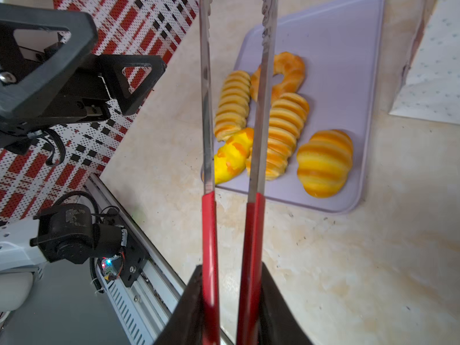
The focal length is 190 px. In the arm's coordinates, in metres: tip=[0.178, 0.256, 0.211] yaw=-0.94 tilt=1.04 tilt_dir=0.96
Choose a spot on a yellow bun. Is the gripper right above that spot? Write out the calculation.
Yellow bun: pixel (288, 66)
Where the gripper would land: (303, 278)
Offset right in the picture ≈ 0.039 m, ignoring height (the point only appears left of the landing spot because of the viewpoint)
Offset up in the picture ≈ 0.313 m
Picture right, in the arm's axes = (cos(yaw), sin(yaw)) = (cos(-0.94), sin(-0.94)) = (0.590, -0.808)
Picture up, in the arm's axes = (-sin(yaw), cos(yaw)) = (0.808, 0.590)
Move = offset right × picture right + offset up × picture up = 0.039 × (0.590, -0.808) + 0.313 × (0.808, 0.590) = (0.276, 0.153) m
Goal = tip + move = (0.178, 0.256) + (0.276, 0.153) = (0.454, 0.409) m
Length of the move = √(0.276² + 0.153²) = 0.316 m
Lined up (within 0.02 m)? 0.316 ≥ 0.02, so no
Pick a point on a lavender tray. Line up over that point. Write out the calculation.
Lavender tray: pixel (331, 34)
Where the gripper would land: (303, 278)
Offset right in the picture ≈ 0.120 m
Offset up in the picture ≈ 0.373 m
Picture right, in the arm's axes = (cos(yaw), sin(yaw)) = (cos(-0.94), sin(-0.94)) = (0.590, -0.808)
Picture up, in the arm's axes = (-sin(yaw), cos(yaw)) = (0.808, 0.590)
Move = offset right × picture right + offset up × picture up = 0.120 × (0.590, -0.808) + 0.373 × (0.808, 0.590) = (0.372, 0.123) m
Goal = tip + move = (0.178, 0.256) + (0.372, 0.123) = (0.550, 0.379) m
Length of the move = √(0.372² + 0.123²) = 0.392 m
Lined up to begin with (within 0.02 m)? 0.392 ≥ 0.02, so no
